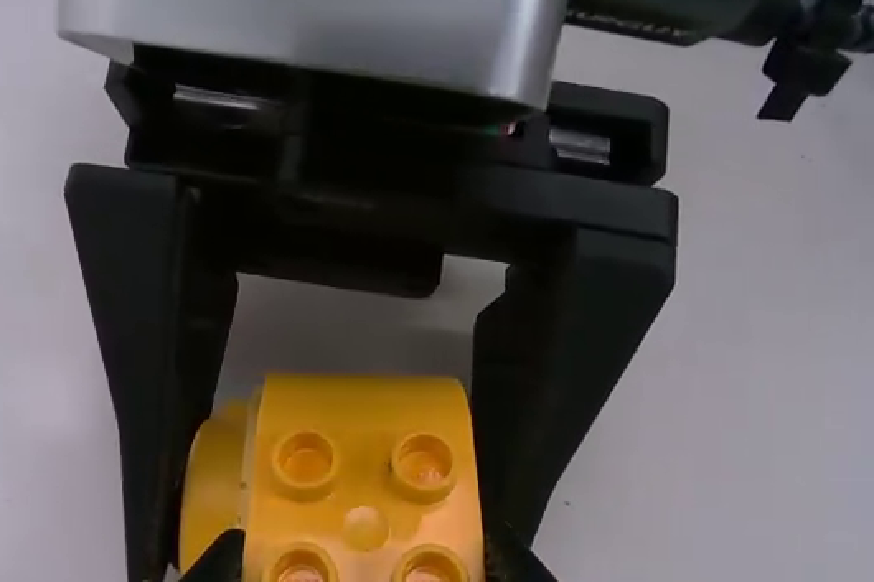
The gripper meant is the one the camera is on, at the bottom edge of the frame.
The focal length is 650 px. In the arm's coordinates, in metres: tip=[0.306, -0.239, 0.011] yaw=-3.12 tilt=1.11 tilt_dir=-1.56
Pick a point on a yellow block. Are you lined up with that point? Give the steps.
Yellow block: at (355, 480)
Going straight down, the gripper lands at: (363, 563)
Gap right in the image ≈ -0.002 m
Gap up in the image ≈ 0.008 m
Image right, in the arm's axes = (cos(yaw), sin(yaw)) = (cos(-3.12), sin(-3.12)) = (-1.000, -0.022)
Image up, in the arm's axes = (-sin(yaw), cos(yaw)) = (0.022, -1.000)
Move = gap right × image right + gap up × image up = -0.002 × (-1.000, -0.022) + 0.008 × (0.022, -1.000) = (0.002, -0.008) m
New position = tip + move = (0.306, -0.239) + (0.002, -0.008) = (0.308, -0.247) m
Length of the move = √(0.002² + (-0.008)²) = 0.008 m
Lined up (within 0.02 m)? 0.008 < 0.02, so yes
